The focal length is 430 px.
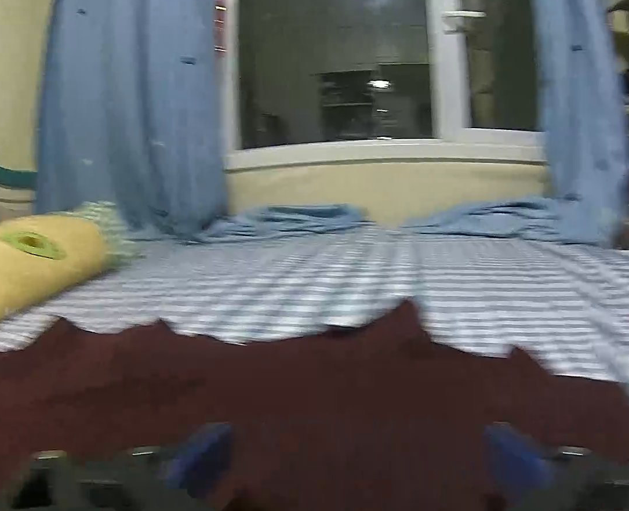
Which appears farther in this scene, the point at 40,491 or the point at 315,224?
the point at 315,224

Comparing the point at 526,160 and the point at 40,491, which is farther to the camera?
the point at 526,160

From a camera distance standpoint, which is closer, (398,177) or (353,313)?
(353,313)

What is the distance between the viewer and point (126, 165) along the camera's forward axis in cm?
154.0

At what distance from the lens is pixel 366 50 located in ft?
4.996

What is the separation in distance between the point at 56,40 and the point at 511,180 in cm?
194.2

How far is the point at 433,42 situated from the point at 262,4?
2.300 feet

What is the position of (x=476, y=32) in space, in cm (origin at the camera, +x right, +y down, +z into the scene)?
(56.3, -85.3, 138.2)

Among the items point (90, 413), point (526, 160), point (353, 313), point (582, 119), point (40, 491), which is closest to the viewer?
point (40, 491)

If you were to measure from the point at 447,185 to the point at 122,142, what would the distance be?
3.934ft

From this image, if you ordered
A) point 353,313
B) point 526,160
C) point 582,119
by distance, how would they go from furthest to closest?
point 526,160
point 582,119
point 353,313

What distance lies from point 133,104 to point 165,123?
0.214 m

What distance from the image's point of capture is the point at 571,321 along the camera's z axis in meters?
0.434

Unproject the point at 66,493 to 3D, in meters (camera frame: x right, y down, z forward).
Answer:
(-0.050, 0.043, 0.065)

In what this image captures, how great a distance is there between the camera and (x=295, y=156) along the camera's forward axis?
1.511 meters

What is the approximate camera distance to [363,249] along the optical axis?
0.996 meters

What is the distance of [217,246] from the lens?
126.9cm

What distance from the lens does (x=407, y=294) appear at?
60.2cm

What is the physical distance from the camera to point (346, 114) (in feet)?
5.140

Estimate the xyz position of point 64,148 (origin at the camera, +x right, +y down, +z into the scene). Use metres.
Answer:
(-1.063, -0.488, 1.590)

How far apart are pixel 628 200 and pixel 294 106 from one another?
119.4cm

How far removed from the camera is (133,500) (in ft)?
0.216

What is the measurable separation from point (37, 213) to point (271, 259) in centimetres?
130.1
